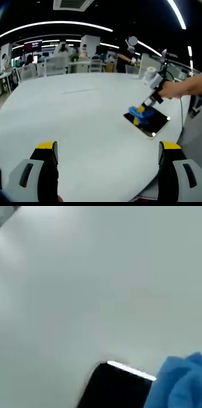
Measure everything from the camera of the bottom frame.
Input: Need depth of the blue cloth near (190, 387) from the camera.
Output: 10.1 cm
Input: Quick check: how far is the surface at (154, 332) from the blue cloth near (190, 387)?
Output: 6.4 cm
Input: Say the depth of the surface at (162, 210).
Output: 25.4 cm
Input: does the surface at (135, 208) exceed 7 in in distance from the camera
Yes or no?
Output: Yes
